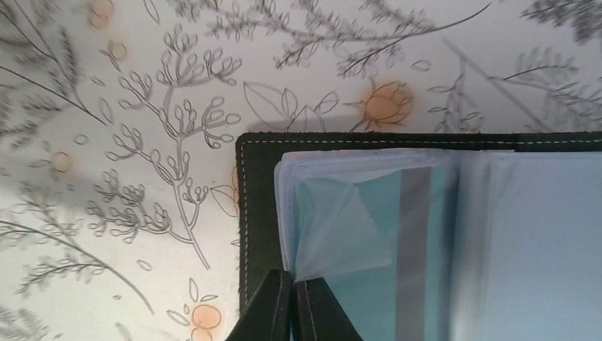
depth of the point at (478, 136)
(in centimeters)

14.1 cm

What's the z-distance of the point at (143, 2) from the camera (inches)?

5.6 in

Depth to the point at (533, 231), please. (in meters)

0.115 m

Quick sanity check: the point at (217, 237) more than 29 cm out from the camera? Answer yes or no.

No

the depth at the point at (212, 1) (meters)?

0.142 m

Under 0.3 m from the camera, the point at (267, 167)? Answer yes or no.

Yes

